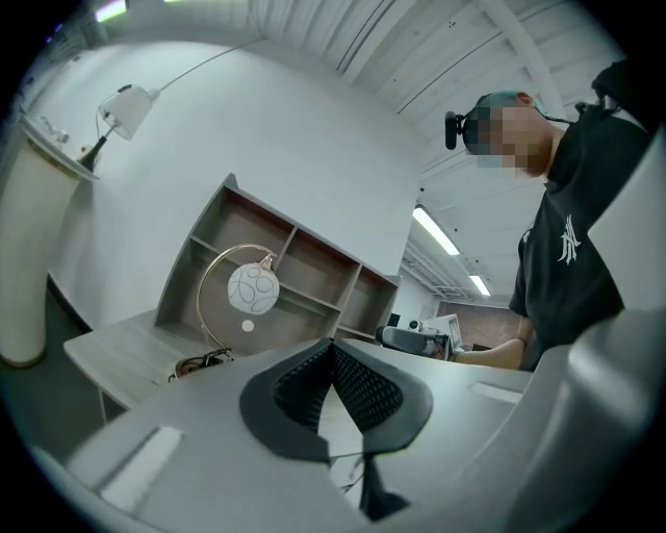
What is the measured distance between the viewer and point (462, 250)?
2621 mm

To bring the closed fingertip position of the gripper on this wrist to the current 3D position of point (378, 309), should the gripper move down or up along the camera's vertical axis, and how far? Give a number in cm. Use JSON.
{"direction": "down", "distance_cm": 18.5}

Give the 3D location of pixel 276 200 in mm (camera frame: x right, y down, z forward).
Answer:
(-257, -292, 668)

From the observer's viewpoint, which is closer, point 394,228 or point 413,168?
point 394,228

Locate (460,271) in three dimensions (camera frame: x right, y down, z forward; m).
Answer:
(3.108, 0.171, 3.217)

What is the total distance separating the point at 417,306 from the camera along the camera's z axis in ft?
14.955

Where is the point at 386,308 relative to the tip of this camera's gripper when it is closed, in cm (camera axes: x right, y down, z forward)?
(26.3, 17.1, 64.2)

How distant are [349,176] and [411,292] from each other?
14.858ft

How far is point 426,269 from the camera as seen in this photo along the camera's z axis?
3938mm

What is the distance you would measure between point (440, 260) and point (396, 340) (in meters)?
3.954

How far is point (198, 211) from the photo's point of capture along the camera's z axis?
0.536 meters

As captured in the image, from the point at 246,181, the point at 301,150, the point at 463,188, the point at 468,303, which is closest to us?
the point at 246,181

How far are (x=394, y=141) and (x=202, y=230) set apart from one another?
1420 mm

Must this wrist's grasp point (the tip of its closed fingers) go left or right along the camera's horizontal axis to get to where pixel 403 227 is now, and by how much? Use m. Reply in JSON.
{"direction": "right", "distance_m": 0.458}

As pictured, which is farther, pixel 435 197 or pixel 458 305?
pixel 458 305

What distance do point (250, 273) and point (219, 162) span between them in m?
0.643

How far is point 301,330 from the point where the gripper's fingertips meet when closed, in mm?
627

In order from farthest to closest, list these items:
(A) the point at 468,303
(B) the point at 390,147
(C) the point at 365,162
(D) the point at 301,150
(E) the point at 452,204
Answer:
(A) the point at 468,303, (E) the point at 452,204, (B) the point at 390,147, (C) the point at 365,162, (D) the point at 301,150

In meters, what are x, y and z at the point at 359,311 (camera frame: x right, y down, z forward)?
(0.142, 0.252, 0.806)

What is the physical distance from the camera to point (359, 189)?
0.850 meters

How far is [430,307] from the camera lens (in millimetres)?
4798

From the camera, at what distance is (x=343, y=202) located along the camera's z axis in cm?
80.5

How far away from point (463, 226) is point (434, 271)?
6.190 ft

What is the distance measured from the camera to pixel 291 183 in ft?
2.292

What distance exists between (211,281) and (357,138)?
1.159 meters

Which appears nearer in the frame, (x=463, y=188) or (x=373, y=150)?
(x=373, y=150)

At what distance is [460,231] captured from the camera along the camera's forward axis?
222.9 centimetres
